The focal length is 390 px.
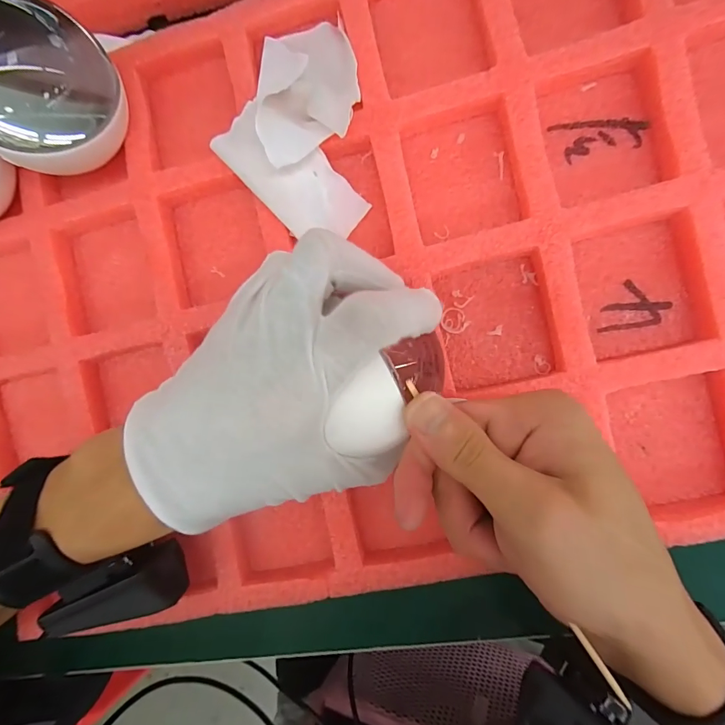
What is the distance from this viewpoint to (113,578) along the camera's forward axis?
7.72 inches

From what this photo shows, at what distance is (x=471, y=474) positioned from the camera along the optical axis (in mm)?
143

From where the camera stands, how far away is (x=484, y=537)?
150 mm

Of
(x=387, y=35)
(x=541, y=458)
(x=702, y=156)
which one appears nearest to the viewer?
(x=541, y=458)

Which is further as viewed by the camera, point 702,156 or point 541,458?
point 702,156

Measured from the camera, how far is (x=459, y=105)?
200 mm

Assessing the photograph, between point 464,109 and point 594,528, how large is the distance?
201mm

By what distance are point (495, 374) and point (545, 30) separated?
0.609 feet

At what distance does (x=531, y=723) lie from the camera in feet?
0.511

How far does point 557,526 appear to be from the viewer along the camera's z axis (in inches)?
4.89

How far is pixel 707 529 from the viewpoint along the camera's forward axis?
7.33 inches

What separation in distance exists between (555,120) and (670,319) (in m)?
0.120

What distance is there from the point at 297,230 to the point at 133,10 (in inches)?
7.14

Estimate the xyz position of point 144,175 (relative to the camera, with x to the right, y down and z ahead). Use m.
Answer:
(-0.124, -0.107, 0.222)

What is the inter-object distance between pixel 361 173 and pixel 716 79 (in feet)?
0.599

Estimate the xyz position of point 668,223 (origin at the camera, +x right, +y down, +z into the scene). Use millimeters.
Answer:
(156, -71, 199)

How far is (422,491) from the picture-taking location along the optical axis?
0.154 m

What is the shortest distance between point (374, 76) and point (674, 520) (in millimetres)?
272

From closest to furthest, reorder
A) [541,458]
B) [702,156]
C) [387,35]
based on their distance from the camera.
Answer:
[541,458]
[702,156]
[387,35]

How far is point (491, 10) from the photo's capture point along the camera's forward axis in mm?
195

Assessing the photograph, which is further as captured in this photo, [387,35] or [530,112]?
[387,35]

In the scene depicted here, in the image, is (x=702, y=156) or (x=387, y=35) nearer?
(x=702, y=156)

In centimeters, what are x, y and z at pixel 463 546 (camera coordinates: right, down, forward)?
(4.0, 7.2, 15.3)
